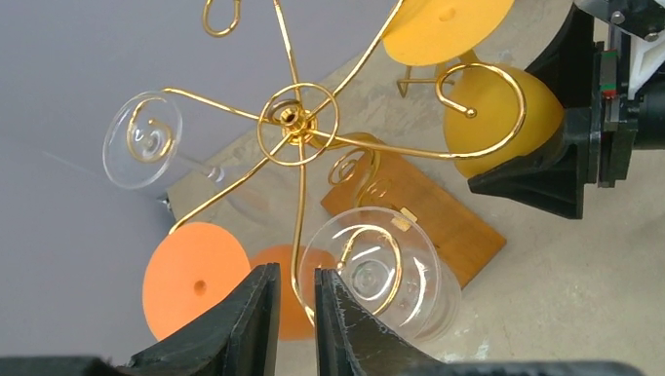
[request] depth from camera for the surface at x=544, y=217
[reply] 49.7 centimetres
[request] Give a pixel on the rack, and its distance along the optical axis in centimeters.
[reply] x=293, y=120, 26.7 centimetres
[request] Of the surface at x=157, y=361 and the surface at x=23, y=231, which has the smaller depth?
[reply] The surface at x=157, y=361
